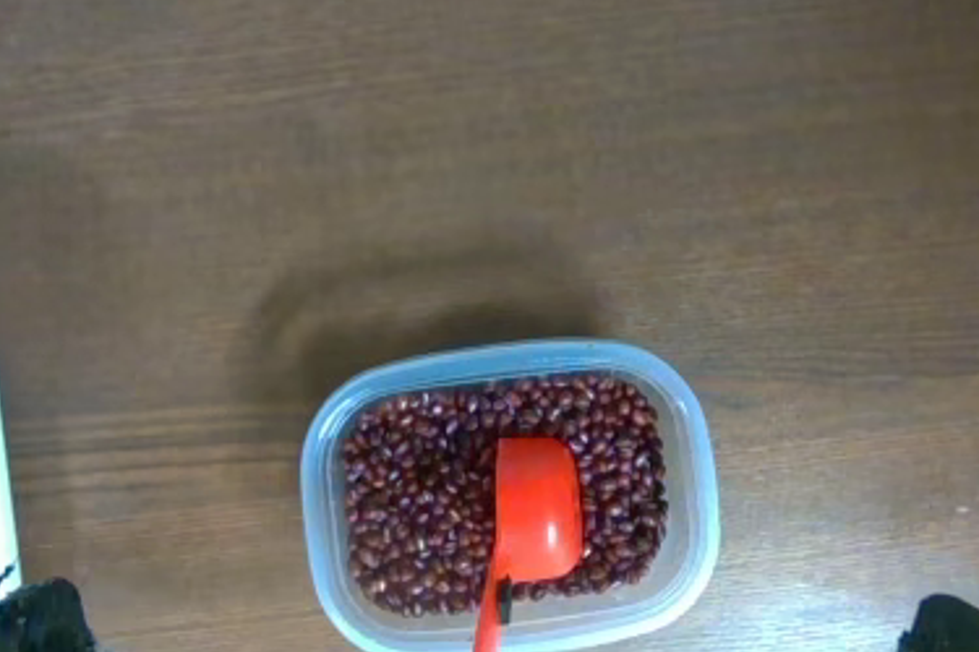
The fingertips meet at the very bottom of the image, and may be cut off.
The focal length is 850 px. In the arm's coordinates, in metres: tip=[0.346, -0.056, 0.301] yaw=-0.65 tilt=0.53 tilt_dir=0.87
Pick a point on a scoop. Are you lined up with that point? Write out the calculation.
Scoop: pixel (539, 483)
Spot straight below the gripper: (488, 469)
Gap right in the picture: about 0.019 m
Gap up in the picture: about -0.004 m
Picture right, in the arm's axes = (cos(yaw), sin(yaw)) = (cos(-0.65), sin(-0.65)) = (0.796, -0.605)
Picture up, in the arm's axes = (-sin(yaw), cos(yaw)) = (0.605, 0.796)
Move = gap right * picture right + gap up * picture up = 0.019 * (0.796, -0.605) + (-0.004) * (0.605, 0.796) = (0.013, -0.015) m
New position = tip + move = (0.346, -0.056) + (0.013, -0.015) = (0.359, -0.071) m
Length of the move = sqrt(0.013^2 + (-0.015)^2) = 0.01985 m
Lined up (within 0.02 m)? 0.01985 < 0.02, so yes
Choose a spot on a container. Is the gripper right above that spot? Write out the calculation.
Container: pixel (559, 624)
Spot straight below the gripper: (488, 469)
Gap right in the picture: about 0.028 m
Gap up in the picture: about -0.059 m
Picture right, in the arm's axes = (cos(yaw), sin(yaw)) = (cos(-0.65), sin(-0.65)) = (0.796, -0.605)
Picture up, in the arm's axes = (-sin(yaw), cos(yaw)) = (0.605, 0.796)
Move = gap right * picture right + gap up * picture up = 0.028 * (0.796, -0.605) + (-0.059) * (0.605, 0.796) = (-0.013, -0.064) m
New position = tip + move = (0.346, -0.056) + (-0.013, -0.064) = (0.333, -0.120) m
Length of the move = sqrt((-0.013)^2 + (-0.064)^2) = 0.065 m
Lined up (within 0.02 m)? 0.065 >= 0.02, so no
